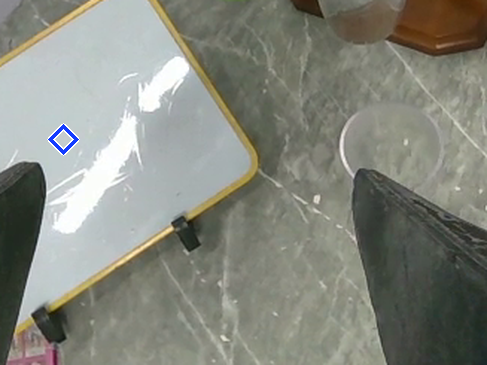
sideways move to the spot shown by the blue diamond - 5.0 inches to the left.
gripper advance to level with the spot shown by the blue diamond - 9.0 inches.
